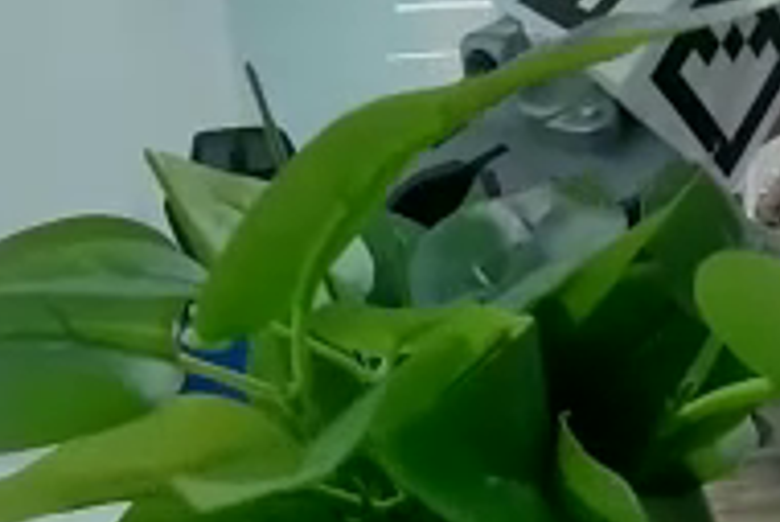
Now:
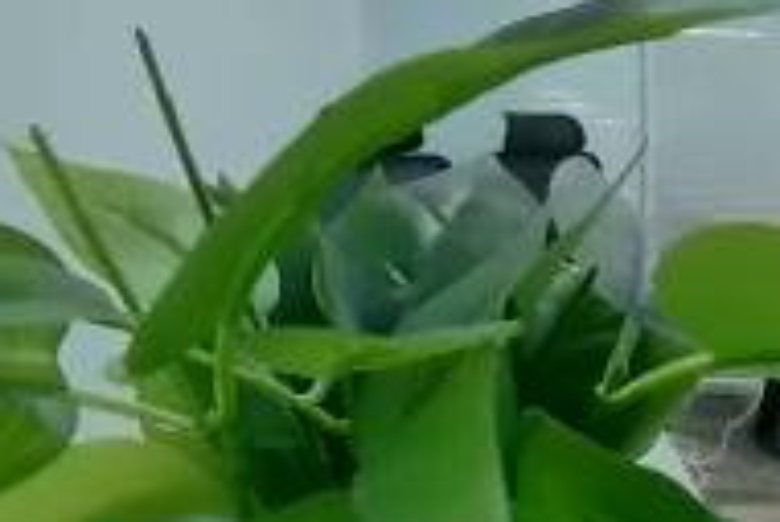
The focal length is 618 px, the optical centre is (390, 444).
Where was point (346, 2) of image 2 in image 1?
[213, 28]
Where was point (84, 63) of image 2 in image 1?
out of view
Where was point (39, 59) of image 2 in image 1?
out of view
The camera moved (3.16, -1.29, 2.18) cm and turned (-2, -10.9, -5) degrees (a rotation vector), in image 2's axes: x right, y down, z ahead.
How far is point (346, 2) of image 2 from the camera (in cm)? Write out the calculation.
Match in image 1: (213, 28)
Lens distortion: too large to triangulate
Depth by eye ≈ 198.6 cm
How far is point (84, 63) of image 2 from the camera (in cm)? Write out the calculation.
Match in image 1: out of view, so can't triangulate
Depth by eye ≈ 102.0 cm
